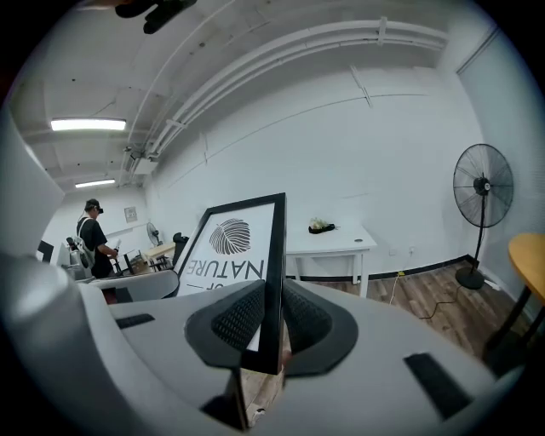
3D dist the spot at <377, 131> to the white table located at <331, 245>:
4 ft
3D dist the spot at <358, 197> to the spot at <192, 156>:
10 ft
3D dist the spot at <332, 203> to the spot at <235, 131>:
6 ft
